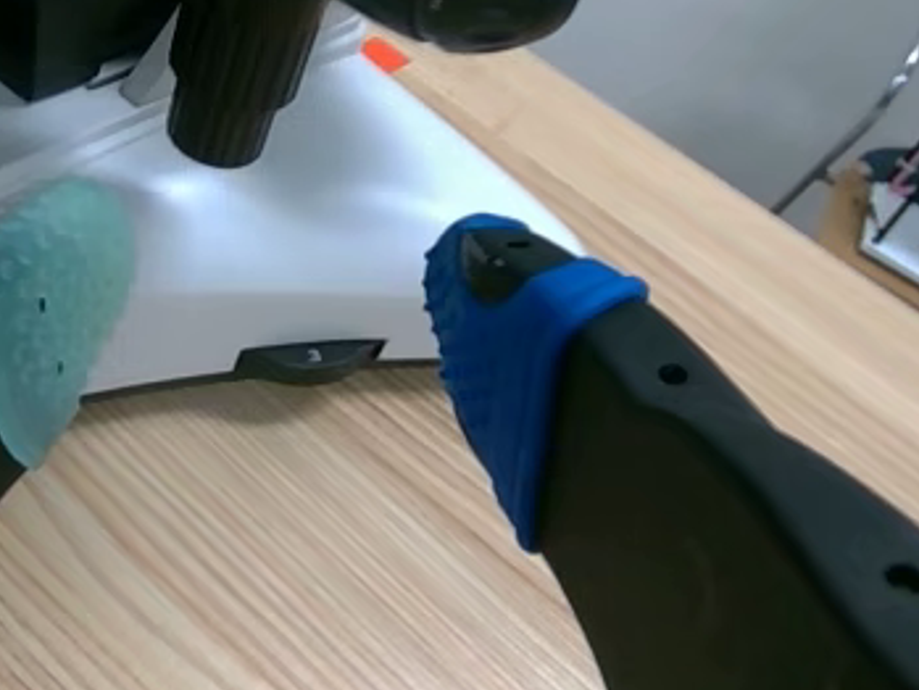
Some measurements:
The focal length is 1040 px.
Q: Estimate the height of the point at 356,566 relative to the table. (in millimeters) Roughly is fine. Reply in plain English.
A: Its height is 0 mm.
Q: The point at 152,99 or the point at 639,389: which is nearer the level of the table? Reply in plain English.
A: It's the point at 152,99.
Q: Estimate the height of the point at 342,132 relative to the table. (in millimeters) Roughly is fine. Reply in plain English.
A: It's 55 mm up.
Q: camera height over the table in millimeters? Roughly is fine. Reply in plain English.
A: The camera is at 222 mm.
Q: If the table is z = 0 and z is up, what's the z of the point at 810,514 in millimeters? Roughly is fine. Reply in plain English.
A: It's 181 mm up.
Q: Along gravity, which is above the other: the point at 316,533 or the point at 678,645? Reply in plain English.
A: It's the point at 678,645.
